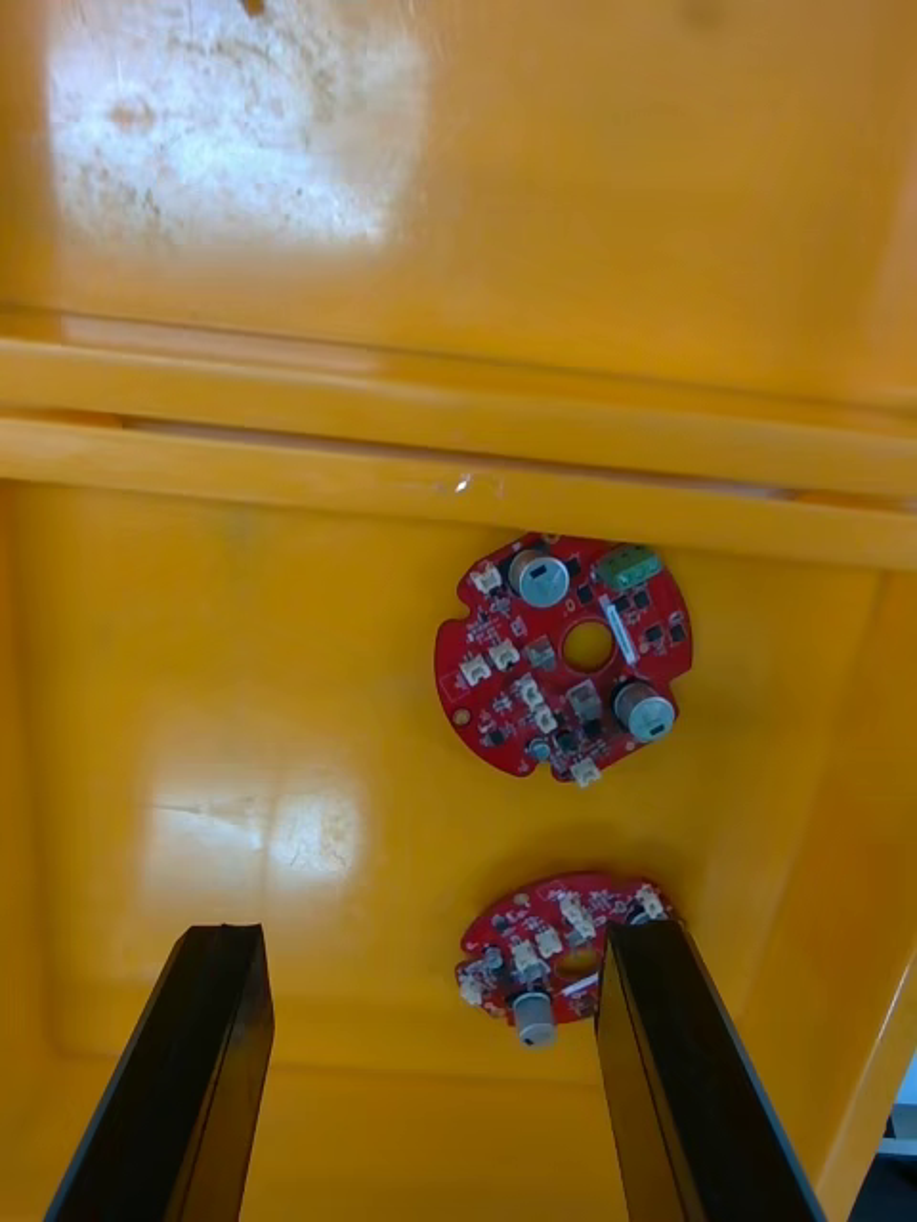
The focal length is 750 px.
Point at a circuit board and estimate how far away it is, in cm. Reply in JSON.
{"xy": [511, 680], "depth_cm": 25.6}
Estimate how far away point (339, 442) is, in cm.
18.1
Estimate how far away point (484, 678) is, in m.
0.248
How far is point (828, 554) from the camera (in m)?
0.190
